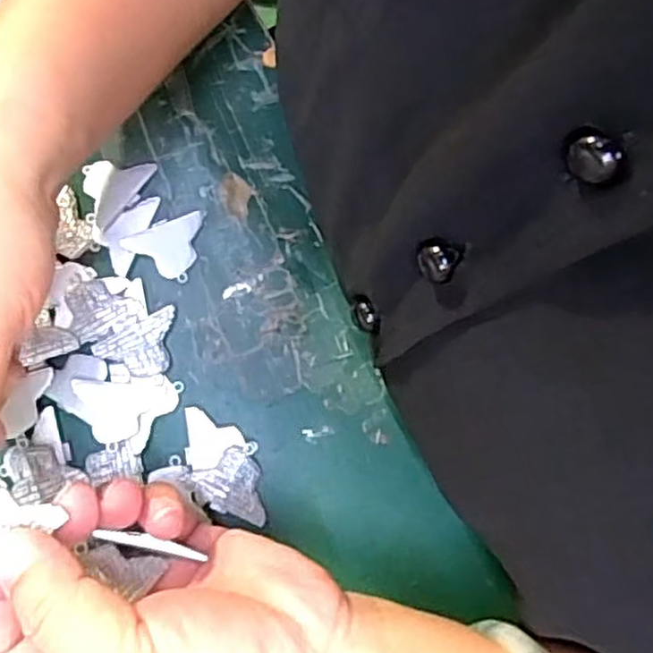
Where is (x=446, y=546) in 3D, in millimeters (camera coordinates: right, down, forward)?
(43, 81, 296)

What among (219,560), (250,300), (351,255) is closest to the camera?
(351,255)

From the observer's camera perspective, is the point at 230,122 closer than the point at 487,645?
No

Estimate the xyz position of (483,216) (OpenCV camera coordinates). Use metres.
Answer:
(0.034, -0.026, 0.163)

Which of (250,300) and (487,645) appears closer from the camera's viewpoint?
(487,645)

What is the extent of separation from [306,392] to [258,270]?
0.053 meters

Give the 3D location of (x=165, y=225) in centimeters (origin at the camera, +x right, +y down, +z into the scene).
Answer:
(-6.9, -4.3, 28.7)

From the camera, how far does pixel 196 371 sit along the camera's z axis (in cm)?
28.9

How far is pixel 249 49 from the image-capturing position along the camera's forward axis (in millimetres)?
302

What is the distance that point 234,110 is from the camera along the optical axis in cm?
30.0

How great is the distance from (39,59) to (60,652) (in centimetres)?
16.9

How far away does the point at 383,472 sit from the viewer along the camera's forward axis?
0.975 feet

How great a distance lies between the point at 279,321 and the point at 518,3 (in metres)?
0.172

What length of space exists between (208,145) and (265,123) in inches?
1.07

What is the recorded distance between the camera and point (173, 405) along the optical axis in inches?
11.13

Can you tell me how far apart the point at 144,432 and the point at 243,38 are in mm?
177

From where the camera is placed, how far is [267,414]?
0.293m

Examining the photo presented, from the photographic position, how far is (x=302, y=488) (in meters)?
0.293

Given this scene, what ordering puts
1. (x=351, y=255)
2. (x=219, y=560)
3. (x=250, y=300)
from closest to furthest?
(x=351, y=255), (x=219, y=560), (x=250, y=300)

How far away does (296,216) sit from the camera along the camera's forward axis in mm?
298

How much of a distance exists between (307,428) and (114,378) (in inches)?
3.13

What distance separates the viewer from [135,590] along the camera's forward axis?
0.231m
